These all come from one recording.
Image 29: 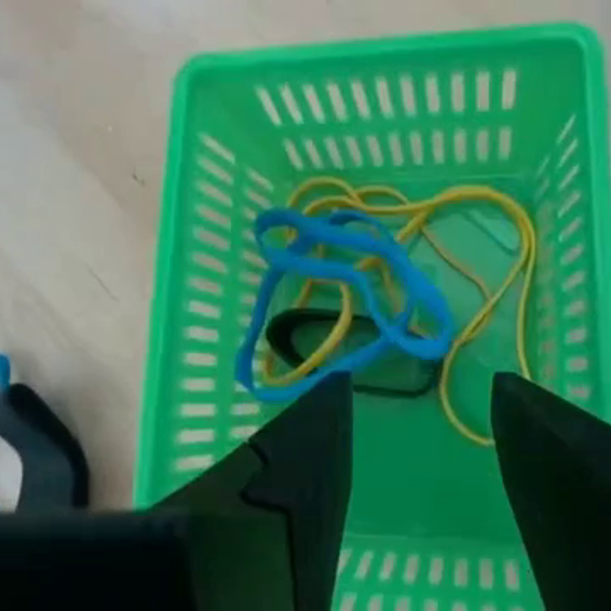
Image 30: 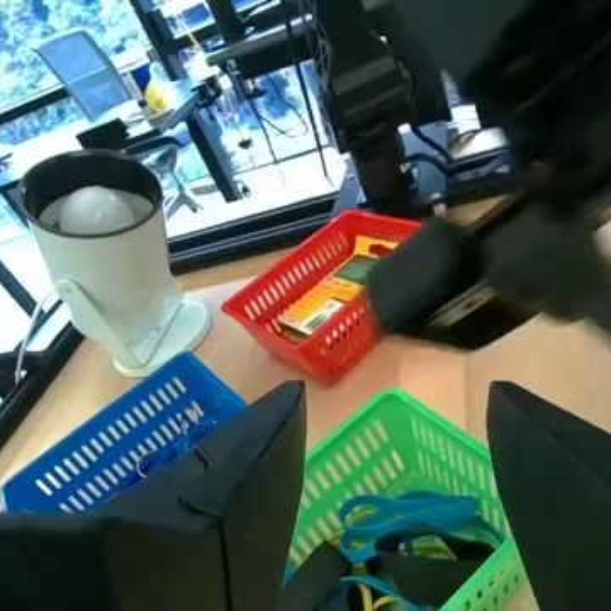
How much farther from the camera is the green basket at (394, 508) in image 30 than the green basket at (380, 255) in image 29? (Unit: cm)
11.8 cm
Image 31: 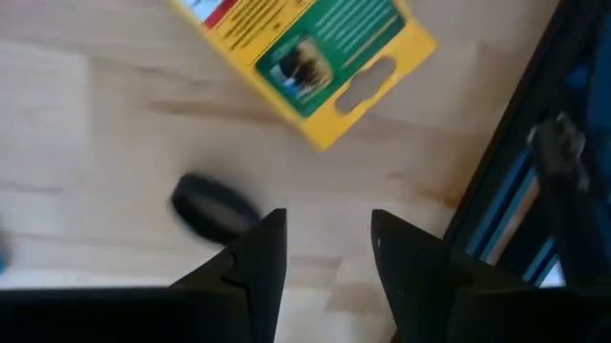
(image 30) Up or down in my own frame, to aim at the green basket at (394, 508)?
Down
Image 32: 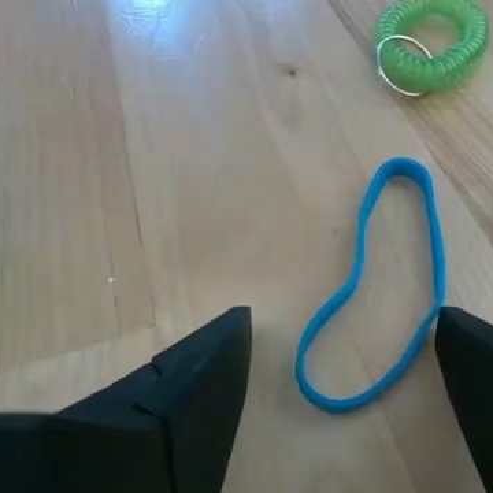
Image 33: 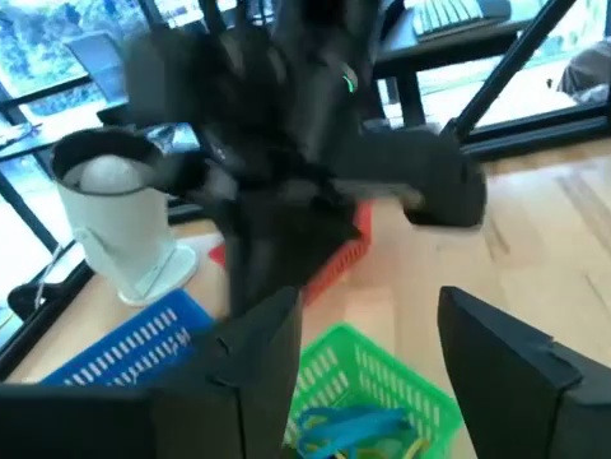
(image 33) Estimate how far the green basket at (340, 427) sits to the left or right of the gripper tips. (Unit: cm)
0.4 cm to the left
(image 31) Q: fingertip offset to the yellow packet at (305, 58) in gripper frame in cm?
1.0 cm to the left, 5.4 cm up and 4.4 cm forward
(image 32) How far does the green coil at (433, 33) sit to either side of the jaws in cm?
4.2 cm to the right
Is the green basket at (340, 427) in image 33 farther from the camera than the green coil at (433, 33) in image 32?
Yes
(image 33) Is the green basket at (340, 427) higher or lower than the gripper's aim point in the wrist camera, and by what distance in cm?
15.7 cm down
